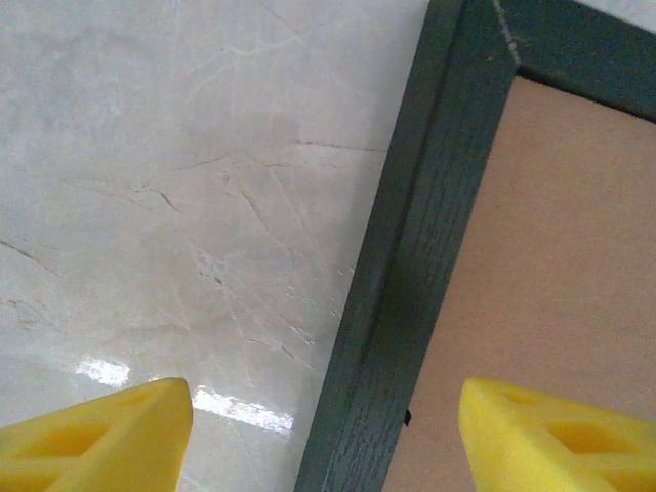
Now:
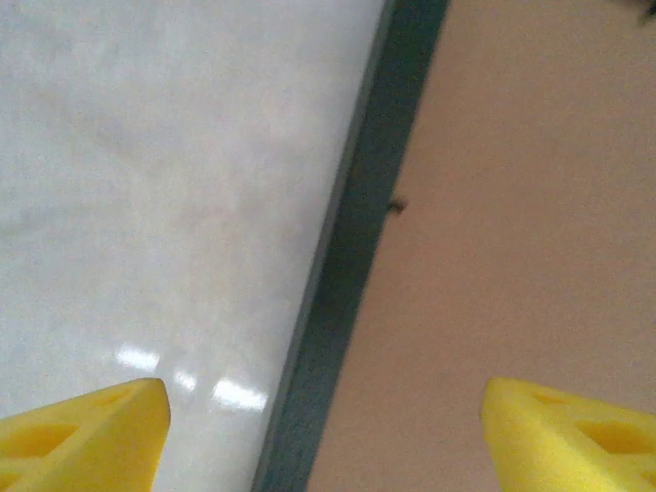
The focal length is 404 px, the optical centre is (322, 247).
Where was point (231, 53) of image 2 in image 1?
[191, 130]
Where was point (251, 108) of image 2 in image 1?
[218, 202]
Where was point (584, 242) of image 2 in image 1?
[621, 357]
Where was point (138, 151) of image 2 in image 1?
[60, 258]
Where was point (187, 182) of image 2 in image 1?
[128, 299]
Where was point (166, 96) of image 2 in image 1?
[99, 187]
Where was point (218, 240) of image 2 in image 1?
[172, 369]
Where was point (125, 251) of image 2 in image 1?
[43, 386]
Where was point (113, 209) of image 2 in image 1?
[24, 334]
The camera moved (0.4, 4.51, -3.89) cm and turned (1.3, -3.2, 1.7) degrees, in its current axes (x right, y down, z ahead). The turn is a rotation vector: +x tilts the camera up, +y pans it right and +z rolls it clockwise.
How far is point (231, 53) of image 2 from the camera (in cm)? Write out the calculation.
Same point in image 1: (191, 130)
Lens distortion: small
Corrected for the turn = (191, 130) rotated by (-1.3, 3.2, -1.7) degrees = (213, 145)
Disparity in y = 145 − 53 = 92 px
Pixels from centre = 145 − 247 = -102 px
Depth = (focal length × move down − pixels from centre × move ahead) / disparity = (404 × 4.51 − (-102) × (-3.89)) / 92 = (1822.04 − 396.78) / 92 = 1425.26 / 92 = 15.5 cm
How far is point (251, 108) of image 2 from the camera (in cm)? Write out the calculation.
Same point in image 1: (218, 202)
Lens distortion: small
Corrected for the turn = (218, 202) rotated by (-1.3, 3.2, -1.7) degrees = (241, 214)
Disparity in y = 214 − 108 = 106 px
Pixels from centre = 214 − 247 = -33 px
Depth = (focal length × move down − pixels from centre × move ahead) / disparity = (404 × 4.51 − (-33) × (-3.89)) / 106 = (1822.04 − 128.37) / 106 = 1693.67 / 106 = 16.0 cm
